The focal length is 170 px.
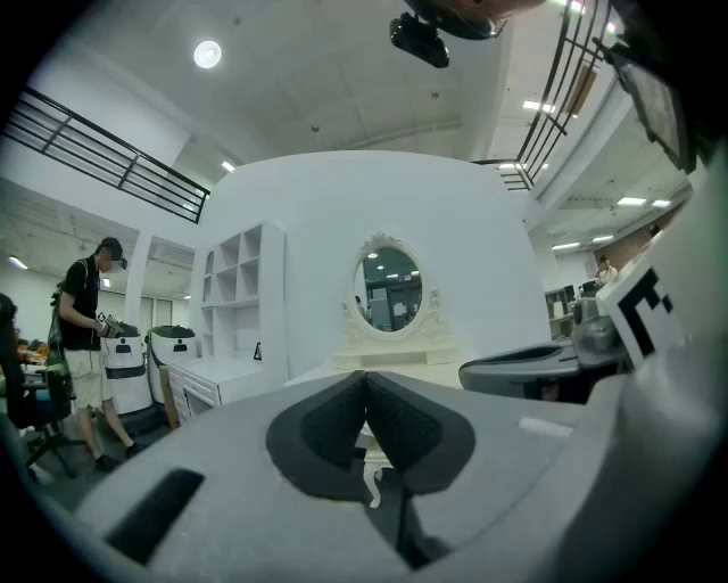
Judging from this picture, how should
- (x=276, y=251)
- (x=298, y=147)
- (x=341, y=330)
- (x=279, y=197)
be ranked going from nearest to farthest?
(x=341, y=330), (x=276, y=251), (x=279, y=197), (x=298, y=147)

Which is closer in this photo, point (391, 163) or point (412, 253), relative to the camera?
point (412, 253)

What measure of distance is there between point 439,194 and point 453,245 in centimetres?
41.1

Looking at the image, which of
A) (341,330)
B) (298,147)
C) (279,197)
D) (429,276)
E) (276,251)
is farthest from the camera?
(298,147)

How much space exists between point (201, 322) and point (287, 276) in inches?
43.87

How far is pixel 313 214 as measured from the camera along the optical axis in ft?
4.50

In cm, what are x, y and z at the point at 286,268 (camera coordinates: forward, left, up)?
(136.8, 63.1, 18.7)

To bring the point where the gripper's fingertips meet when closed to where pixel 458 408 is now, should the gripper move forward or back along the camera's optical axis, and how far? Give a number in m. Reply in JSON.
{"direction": "back", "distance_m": 0.051}

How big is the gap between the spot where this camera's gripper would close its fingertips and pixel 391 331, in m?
0.97

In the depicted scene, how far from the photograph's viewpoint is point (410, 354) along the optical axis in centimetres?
91.0

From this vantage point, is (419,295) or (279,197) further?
(279,197)

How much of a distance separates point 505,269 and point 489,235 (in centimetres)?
24.3

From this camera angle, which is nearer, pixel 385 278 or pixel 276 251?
pixel 385 278

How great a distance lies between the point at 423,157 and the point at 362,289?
1201 millimetres

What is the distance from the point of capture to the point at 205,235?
1.97 metres

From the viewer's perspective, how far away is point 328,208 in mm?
1335

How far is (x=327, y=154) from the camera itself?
1.48 meters

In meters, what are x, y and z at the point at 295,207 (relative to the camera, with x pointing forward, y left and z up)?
(1.449, 0.614, 0.768)

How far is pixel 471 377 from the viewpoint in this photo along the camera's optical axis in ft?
0.43

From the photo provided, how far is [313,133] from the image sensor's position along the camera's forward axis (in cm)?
346.0

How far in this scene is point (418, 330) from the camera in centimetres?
97.8

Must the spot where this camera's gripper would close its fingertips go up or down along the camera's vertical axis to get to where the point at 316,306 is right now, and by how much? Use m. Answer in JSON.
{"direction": "down", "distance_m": 0.067}

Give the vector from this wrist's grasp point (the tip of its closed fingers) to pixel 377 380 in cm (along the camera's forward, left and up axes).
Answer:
(-1.7, -0.1, 0.1)

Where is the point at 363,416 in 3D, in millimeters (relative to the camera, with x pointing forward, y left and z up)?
(99, -1, -83)

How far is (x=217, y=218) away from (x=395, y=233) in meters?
2.50

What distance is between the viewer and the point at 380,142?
3.85 metres

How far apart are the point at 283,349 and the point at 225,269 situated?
35.26 inches
